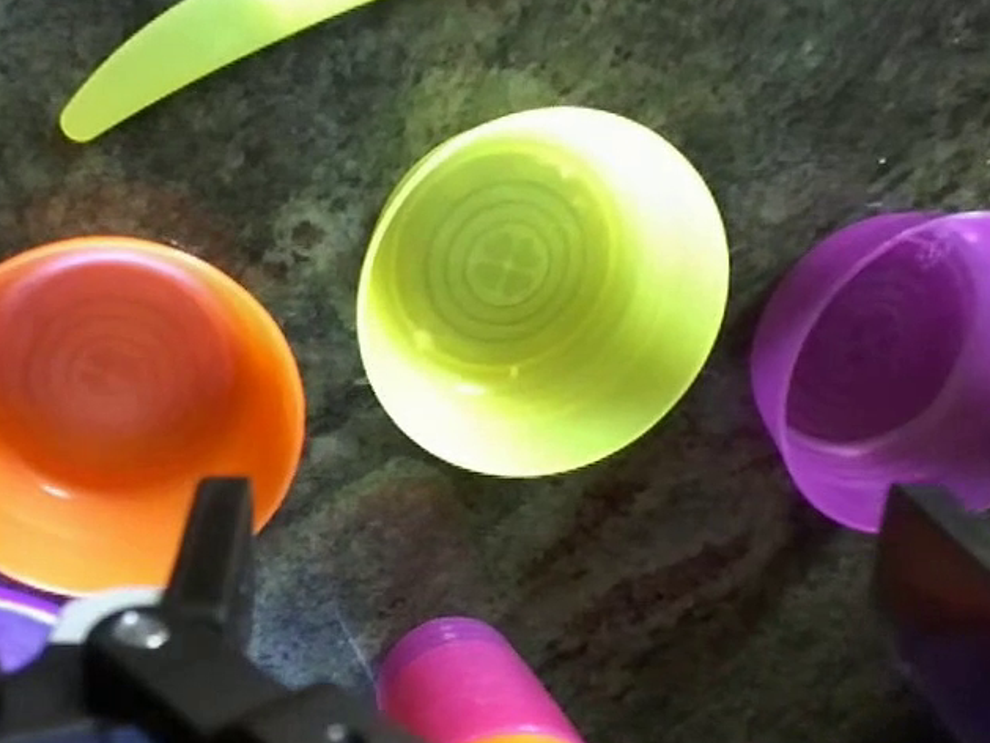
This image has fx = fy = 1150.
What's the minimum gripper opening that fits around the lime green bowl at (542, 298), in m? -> 0.119 m
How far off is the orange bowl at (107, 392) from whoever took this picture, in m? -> 0.394 m
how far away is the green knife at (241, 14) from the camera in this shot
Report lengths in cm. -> 35.2 cm
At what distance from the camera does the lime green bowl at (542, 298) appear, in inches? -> 15.9 in
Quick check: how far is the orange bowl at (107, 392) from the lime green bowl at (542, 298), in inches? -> 6.1 in
